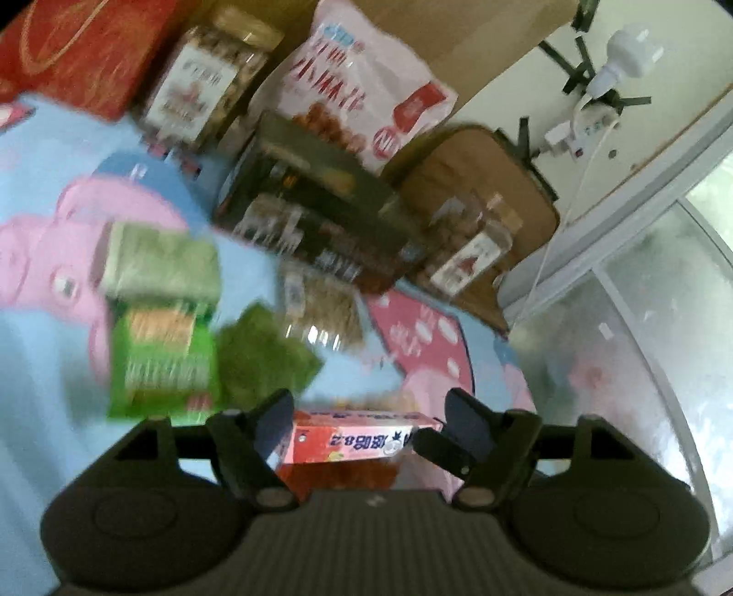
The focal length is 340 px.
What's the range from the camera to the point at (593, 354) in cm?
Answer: 57.6
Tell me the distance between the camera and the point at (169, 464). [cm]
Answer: 6.3
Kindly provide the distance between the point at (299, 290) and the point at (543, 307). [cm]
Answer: 59.6
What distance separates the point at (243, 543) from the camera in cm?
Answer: 4.6
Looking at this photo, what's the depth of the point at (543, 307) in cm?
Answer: 68.3
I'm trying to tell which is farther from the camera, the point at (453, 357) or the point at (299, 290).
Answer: point at (453, 357)
